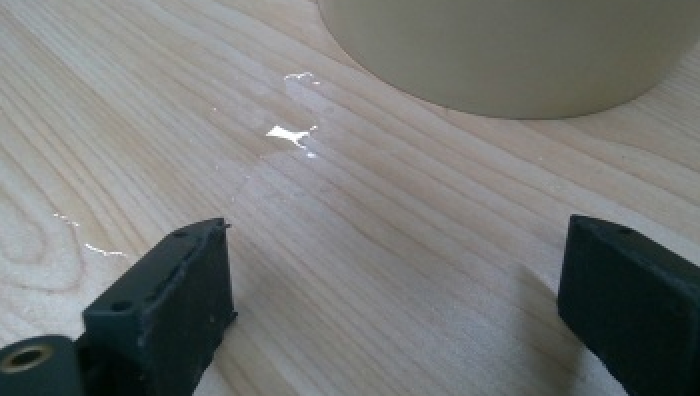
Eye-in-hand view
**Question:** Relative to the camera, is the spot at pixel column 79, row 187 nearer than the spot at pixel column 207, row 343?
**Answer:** no

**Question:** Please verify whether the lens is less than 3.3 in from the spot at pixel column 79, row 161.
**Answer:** no

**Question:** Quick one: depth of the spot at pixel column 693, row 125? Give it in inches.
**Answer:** 5.0 in

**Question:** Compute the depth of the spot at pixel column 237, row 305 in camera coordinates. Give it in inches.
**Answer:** 4.0 in

